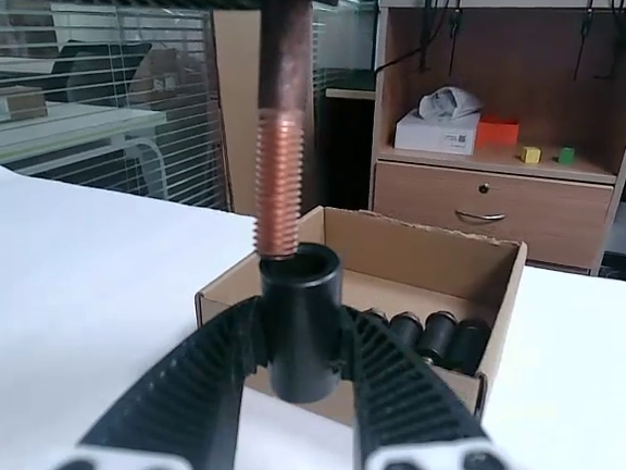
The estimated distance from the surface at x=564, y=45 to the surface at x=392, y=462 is 172.6 centimeters.
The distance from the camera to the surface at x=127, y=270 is 44.7 centimeters.
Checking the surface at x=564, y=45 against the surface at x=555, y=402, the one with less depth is the surface at x=555, y=402.
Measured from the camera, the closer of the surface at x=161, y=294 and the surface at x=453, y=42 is the surface at x=161, y=294.
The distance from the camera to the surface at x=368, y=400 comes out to 9.4 centimeters.
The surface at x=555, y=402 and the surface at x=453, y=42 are 152.3 centimeters apart.
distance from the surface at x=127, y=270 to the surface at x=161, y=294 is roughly 5.7 centimeters
